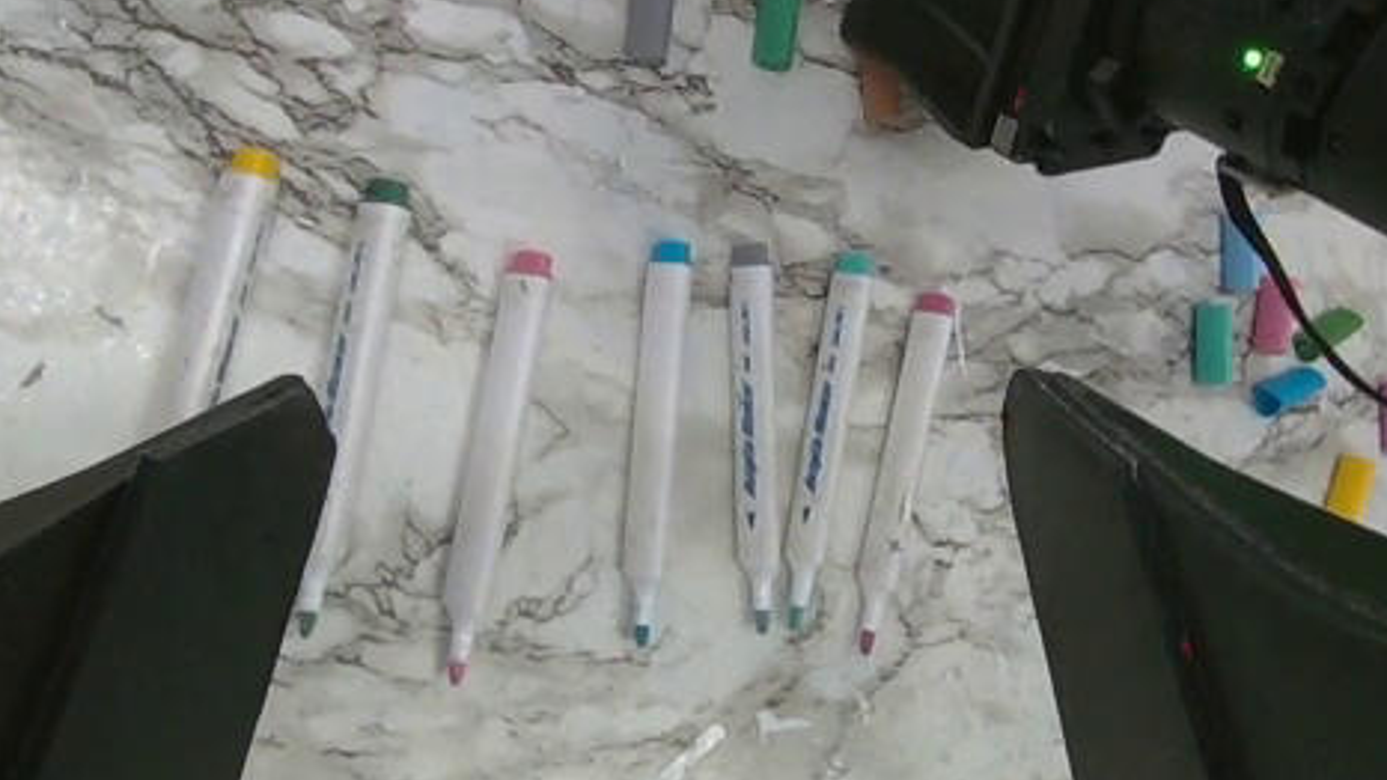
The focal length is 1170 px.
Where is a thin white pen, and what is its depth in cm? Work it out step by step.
Pixel: (361, 340)
Edges: (318, 617), (387, 178)
Size in the image = sqrt((387 - 318)^2 + (617 - 178)^2) = 444 px
True size: about 10.8 cm
Depth = focal length * true size / size in the image = 1170 * 10.8 / 444 = 28.5 cm
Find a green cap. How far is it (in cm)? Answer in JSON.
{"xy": [778, 7], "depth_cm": 34.7}
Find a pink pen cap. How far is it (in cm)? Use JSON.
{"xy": [1275, 325], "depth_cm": 45.2}
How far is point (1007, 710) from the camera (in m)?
0.385
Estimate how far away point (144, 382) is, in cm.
26.8
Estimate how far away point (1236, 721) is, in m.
0.086
